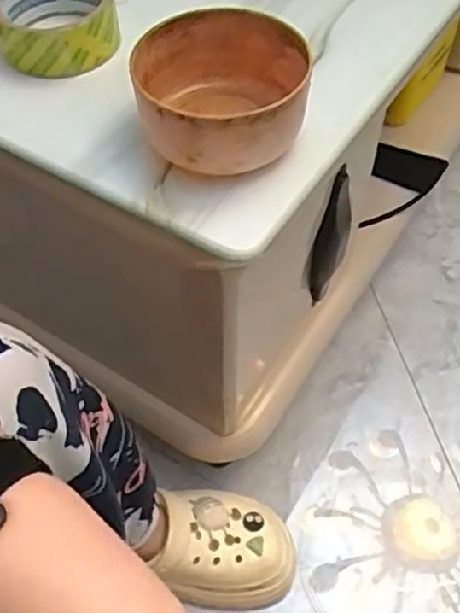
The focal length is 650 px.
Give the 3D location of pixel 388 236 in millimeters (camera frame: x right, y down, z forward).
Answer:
(217, -95, 893)

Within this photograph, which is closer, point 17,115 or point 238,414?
point 17,115

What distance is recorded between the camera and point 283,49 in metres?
0.426

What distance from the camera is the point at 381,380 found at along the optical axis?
0.899 meters

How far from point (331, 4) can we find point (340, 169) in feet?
0.444

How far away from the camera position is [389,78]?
0.479m

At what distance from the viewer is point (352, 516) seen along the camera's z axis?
31.41 inches

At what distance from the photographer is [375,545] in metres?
0.779

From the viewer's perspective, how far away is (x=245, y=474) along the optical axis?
0.828 metres

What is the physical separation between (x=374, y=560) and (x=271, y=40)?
0.598 metres

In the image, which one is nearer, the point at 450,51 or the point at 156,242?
the point at 156,242

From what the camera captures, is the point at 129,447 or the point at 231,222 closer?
the point at 231,222

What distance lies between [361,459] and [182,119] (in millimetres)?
582

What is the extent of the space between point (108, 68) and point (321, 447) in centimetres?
54.3

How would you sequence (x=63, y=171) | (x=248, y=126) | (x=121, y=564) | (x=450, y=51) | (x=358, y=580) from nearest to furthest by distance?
1. (x=121, y=564)
2. (x=248, y=126)
3. (x=63, y=171)
4. (x=358, y=580)
5. (x=450, y=51)

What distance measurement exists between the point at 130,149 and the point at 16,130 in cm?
8.0

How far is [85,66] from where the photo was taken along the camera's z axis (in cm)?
48.3

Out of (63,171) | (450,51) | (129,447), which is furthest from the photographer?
(450,51)

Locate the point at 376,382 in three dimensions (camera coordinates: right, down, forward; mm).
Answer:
(200, 103, 898)

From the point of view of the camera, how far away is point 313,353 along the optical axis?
767 millimetres

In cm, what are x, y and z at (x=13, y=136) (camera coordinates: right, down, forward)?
(-14.6, -11.5, 43.7)

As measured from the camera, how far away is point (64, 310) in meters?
1.089

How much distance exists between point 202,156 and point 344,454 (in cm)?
55.0
